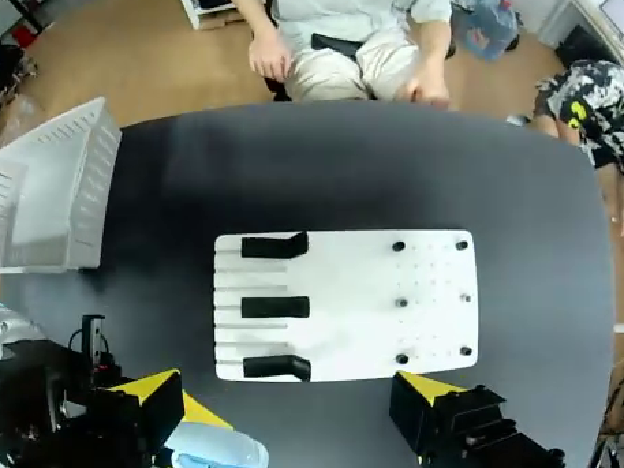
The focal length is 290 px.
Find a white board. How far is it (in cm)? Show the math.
Pixel: (387, 306)
Opposite edges: (346, 231), (346, 379)
Size in the image = 379 − 231 = 148 px
Physical size ≈ 15.9 cm
Distance = focal length × physical size / size in the image = 290 × 15.9 / 148 = 31.2 cm
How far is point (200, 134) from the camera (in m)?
0.339
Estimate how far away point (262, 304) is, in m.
0.279
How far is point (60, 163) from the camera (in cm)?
35.3
